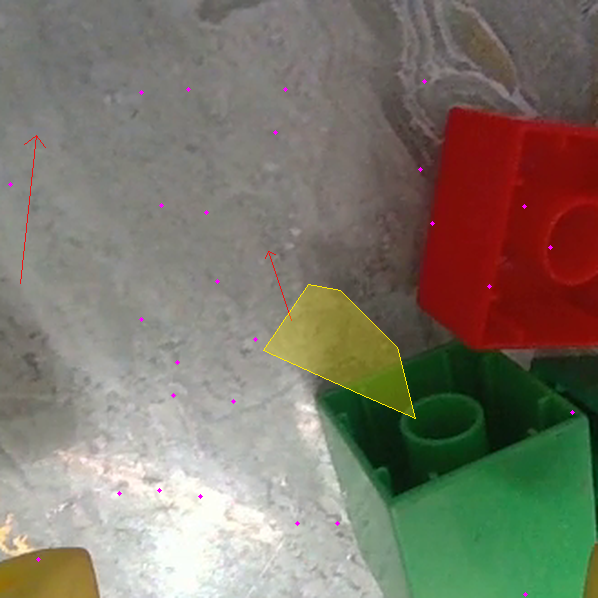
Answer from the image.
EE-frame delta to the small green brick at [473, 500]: 2 cm right, then 1 cm up, then 1 cm forward
